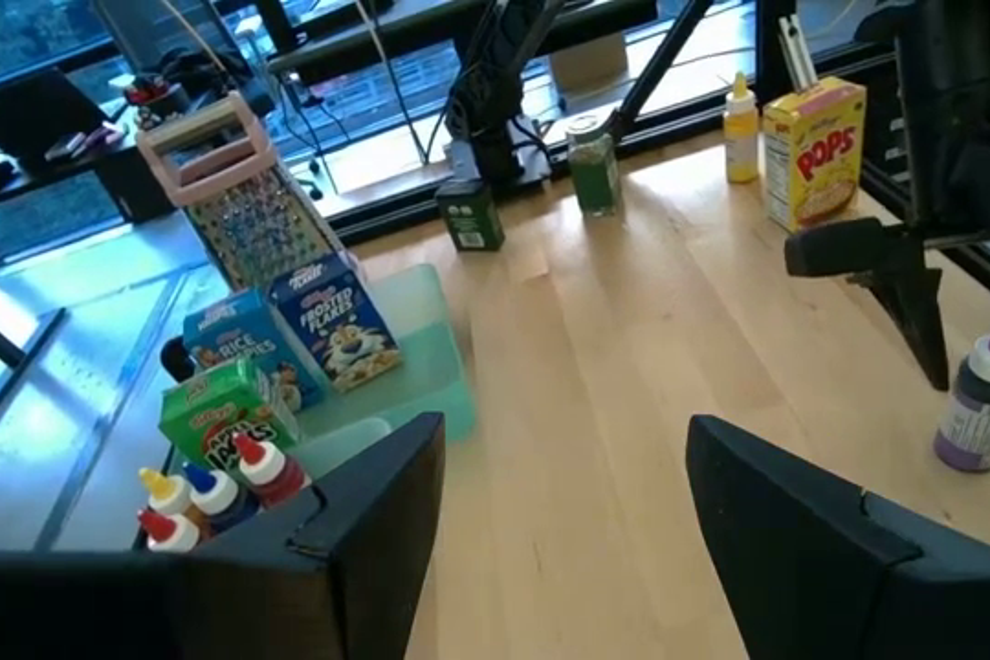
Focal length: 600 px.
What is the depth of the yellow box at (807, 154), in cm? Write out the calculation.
Real size ≈ 8.5 cm
Endpoints: (767, 154), (860, 154)
Size in the image = 860 - 767 = 93 px
Distance from the camera = focal length × real size / size in the image = 600 × 8.5 / 93 = 54.8 cm
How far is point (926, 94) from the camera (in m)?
0.301
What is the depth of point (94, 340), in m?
2.545
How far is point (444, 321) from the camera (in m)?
0.624
